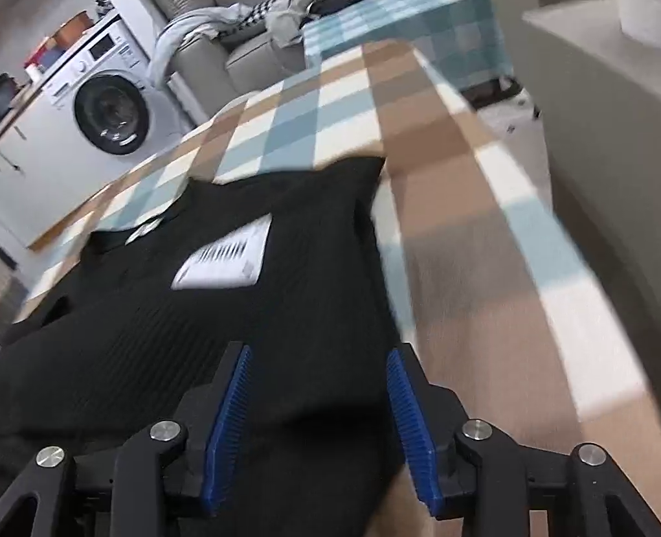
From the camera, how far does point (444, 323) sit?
200 millimetres

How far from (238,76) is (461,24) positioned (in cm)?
125.3

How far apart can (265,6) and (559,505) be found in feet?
8.054

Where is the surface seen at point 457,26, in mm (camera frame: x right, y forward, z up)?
(393, 1009, 730)

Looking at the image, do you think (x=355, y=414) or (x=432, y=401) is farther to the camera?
(x=355, y=414)

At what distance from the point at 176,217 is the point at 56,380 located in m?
0.220

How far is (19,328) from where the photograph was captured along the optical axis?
1.474ft

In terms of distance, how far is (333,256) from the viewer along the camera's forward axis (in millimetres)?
232

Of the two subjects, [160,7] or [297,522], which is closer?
[297,522]

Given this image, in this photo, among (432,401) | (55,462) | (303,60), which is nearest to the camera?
(55,462)

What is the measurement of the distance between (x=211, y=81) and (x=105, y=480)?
7.004ft

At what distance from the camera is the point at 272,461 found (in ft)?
0.547

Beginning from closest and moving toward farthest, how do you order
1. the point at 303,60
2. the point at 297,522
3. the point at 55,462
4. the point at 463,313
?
the point at 55,462 → the point at 297,522 → the point at 463,313 → the point at 303,60

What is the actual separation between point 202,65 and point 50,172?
1743mm

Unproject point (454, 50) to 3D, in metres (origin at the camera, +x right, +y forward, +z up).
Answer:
(0.391, 1.062, 0.670)

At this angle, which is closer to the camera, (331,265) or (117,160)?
(331,265)

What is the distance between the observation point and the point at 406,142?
33.0 centimetres

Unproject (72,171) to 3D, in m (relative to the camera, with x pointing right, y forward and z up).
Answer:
(-1.959, 2.508, 0.734)

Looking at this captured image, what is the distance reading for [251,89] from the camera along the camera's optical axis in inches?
75.21

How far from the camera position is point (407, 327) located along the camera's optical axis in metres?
0.209

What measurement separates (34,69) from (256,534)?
3272mm

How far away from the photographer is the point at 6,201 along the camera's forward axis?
8.950 feet

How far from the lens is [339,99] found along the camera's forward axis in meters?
0.468
